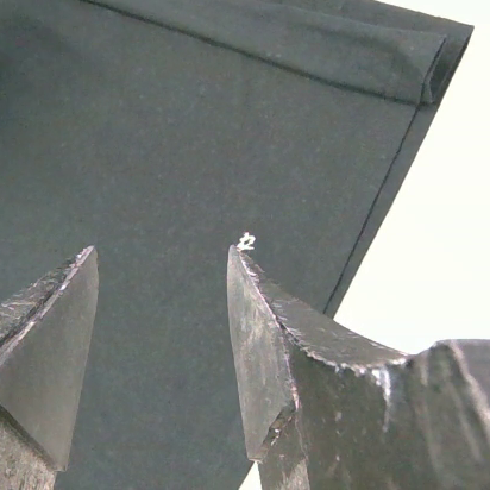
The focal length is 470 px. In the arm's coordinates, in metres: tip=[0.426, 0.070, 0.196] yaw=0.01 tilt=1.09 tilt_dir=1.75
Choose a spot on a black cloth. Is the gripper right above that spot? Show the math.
Black cloth: pixel (137, 96)
Going straight down, the gripper lands at: (256, 276)
Error right in the picture ≈ -0.090 m
Error up in the picture ≈ 0.140 m
Picture right, in the arm's axes = (cos(yaw), sin(yaw)) = (cos(0.01), sin(0.01)) = (1.000, 0.010)
Picture up, in the arm's axes = (-sin(yaw), cos(yaw)) = (-0.010, 1.000)
Move = error right × picture right + error up × picture up = -0.090 × (1.000, 0.010) + 0.140 × (-0.010, 1.000) = (-0.091, 0.139) m
New position = tip + move = (0.426, 0.070) + (-0.091, 0.139) = (0.335, 0.209) m
Length of the move = √((-0.091)² + 0.139²) = 0.166 m
Lined up (within 0.02 m)? 0.166 ≥ 0.02, so no
